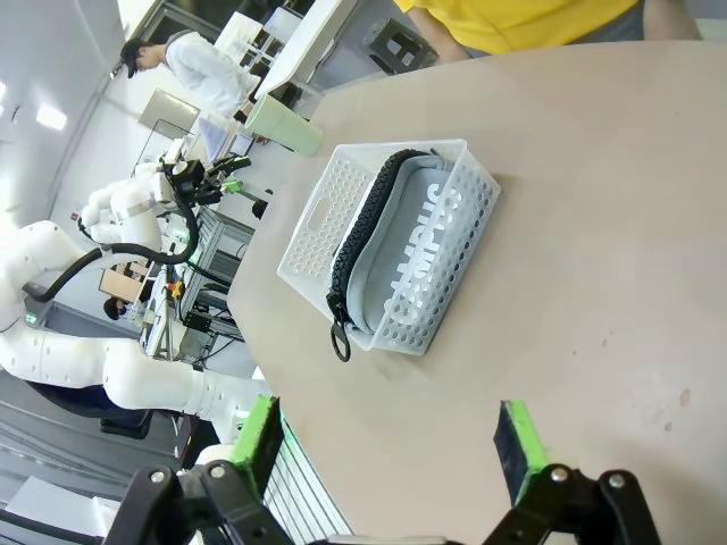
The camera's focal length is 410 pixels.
<question>Give me the depth of the spot at (248, 273). A rough figure will do. Use a full sentence.</question>
<answer>The spot at (248, 273) is at a depth of 37 in.</answer>
<question>Locate the basket and estimate the distance from the camera (inches).</question>
<answer>(324, 221), 24 in</answer>
